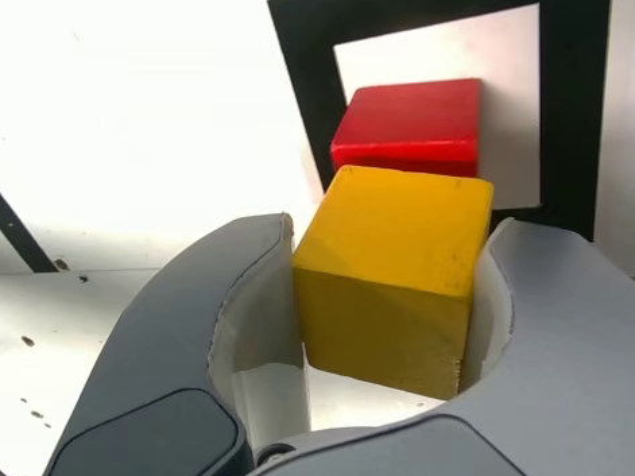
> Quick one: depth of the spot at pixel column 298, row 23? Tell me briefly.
The spot at pixel column 298, row 23 lies at roughly 17.5 centimetres from the camera.
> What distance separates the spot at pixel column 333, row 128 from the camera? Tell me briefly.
Along the camera's viewing axis, the spot at pixel column 333, row 128 is 19.6 centimetres out.
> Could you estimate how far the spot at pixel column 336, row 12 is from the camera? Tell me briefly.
The depth of the spot at pixel column 336, row 12 is 17.0 centimetres.
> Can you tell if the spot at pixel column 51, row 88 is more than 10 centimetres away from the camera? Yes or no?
Yes
